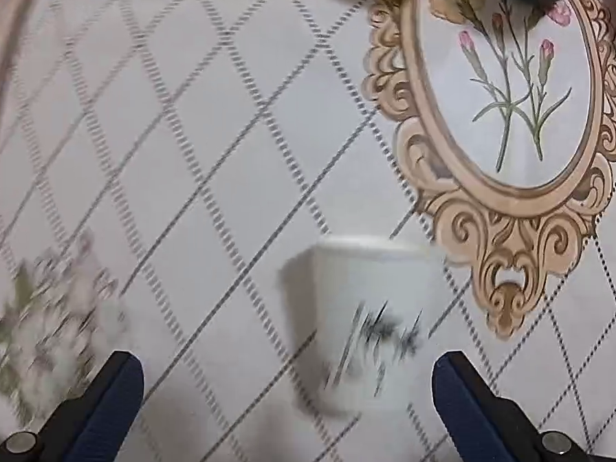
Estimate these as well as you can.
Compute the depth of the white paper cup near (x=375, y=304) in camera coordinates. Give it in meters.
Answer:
0.191 m
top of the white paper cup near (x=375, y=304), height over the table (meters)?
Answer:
0.071 m
